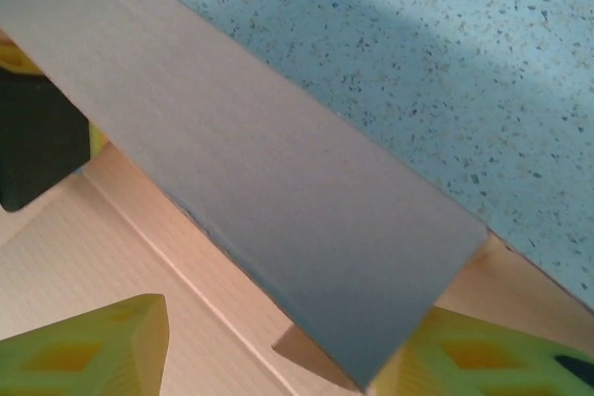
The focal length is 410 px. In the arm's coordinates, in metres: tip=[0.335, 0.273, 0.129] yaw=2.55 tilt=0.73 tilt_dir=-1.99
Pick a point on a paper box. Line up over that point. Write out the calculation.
Paper box: at (294, 235)
Going straight down, the gripper lands at: (302, 290)
Offset right in the image ≈ 0.009 m
Offset up in the image ≈ 0.016 m
Image right, in the arm's axes = (cos(yaw), sin(yaw)) = (cos(2.55), sin(2.55)) = (-0.830, 0.558)
Image up, in the arm's axes = (-sin(yaw), cos(yaw)) = (-0.558, -0.830)
Move = offset right · image right + offset up · image up = 0.009 · (-0.830, 0.558) + 0.016 · (-0.558, -0.830) = (-0.016, -0.008) m
New position = tip + move = (0.335, 0.273) + (-0.016, -0.008) = (0.319, 0.265) m
Distance to move = √((-0.016)² + (-0.008)²) = 0.018 m
Lined up before moving (within 0.02 m)? 0.018 < 0.02, so yes
